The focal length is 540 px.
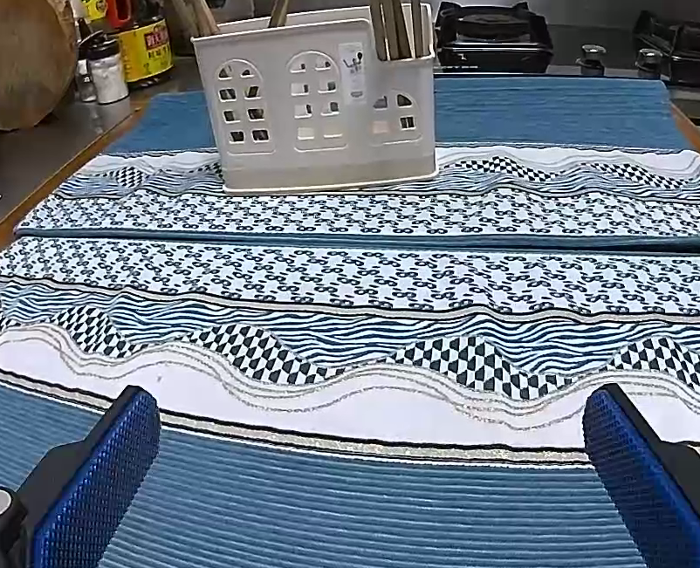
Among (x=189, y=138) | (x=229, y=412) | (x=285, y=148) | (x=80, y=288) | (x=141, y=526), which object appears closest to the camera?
(x=141, y=526)

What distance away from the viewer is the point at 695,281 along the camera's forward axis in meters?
0.310

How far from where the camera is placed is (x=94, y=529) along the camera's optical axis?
79mm

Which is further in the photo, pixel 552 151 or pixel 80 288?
pixel 552 151

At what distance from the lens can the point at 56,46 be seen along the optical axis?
0.726 meters

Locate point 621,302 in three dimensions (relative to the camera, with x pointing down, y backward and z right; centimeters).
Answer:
(1.4, -30.6, 17.0)

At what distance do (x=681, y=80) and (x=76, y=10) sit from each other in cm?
113.7

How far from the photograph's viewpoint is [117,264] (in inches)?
15.89

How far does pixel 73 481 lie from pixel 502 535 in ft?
0.615

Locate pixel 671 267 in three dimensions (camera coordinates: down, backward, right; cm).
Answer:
(-0.8, -32.7, 22.4)

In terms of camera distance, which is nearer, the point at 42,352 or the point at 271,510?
the point at 271,510

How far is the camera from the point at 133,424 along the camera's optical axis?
9.9cm

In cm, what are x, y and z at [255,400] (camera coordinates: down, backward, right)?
(6.4, -28.5, -5.1)

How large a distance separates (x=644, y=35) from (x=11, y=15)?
119.0cm

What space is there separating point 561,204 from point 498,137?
142 mm

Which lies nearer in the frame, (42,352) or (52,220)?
(42,352)

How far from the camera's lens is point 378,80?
1.311 ft

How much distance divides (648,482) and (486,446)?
0.582ft

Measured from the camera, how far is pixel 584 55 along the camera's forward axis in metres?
0.767

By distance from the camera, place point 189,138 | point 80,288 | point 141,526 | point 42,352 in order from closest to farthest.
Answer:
1. point 141,526
2. point 42,352
3. point 80,288
4. point 189,138

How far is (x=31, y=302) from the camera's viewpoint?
0.372 meters

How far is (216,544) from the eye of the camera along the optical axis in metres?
0.218

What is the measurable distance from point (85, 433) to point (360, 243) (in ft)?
0.752
